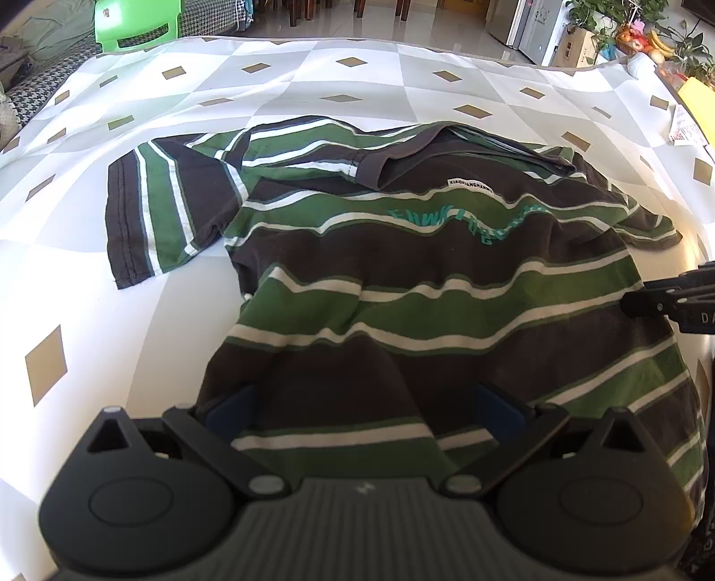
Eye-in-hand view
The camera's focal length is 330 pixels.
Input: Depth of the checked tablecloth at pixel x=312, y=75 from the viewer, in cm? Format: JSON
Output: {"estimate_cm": 42.3}
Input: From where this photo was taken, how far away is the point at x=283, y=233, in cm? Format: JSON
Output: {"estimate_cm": 18.4}
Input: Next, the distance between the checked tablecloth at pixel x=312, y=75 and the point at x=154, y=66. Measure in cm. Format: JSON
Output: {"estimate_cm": 36.8}
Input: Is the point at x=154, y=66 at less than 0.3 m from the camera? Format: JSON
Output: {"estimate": false}
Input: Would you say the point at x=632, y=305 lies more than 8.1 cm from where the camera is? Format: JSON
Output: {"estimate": true}
